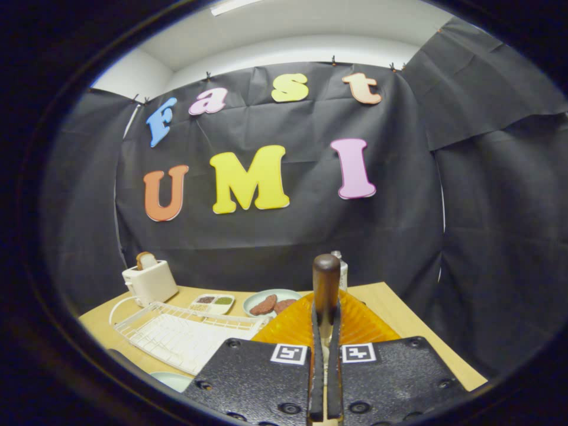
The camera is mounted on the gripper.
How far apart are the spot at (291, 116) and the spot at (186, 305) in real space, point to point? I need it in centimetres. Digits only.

106.4

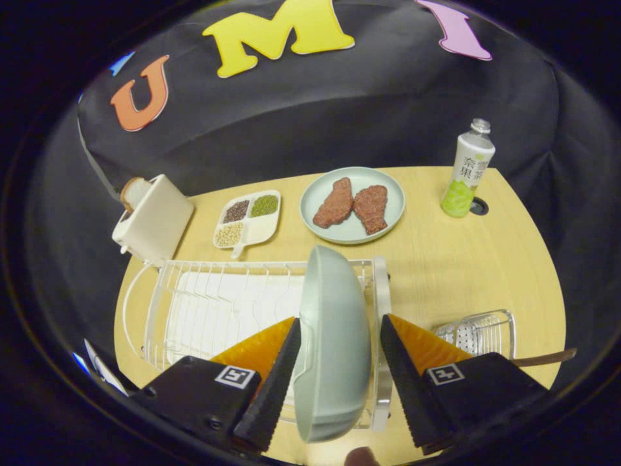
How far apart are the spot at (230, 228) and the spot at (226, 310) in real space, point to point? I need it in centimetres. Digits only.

22.5

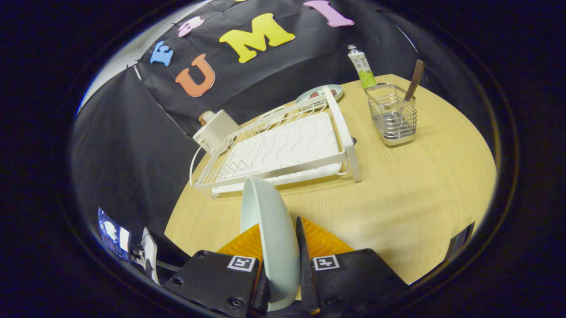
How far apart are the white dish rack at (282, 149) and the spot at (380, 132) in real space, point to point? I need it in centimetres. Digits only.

25.5

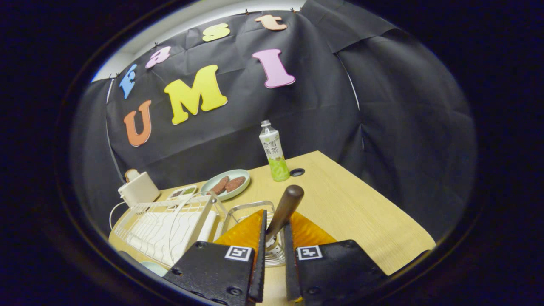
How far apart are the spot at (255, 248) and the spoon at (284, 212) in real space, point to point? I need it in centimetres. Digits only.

3.9

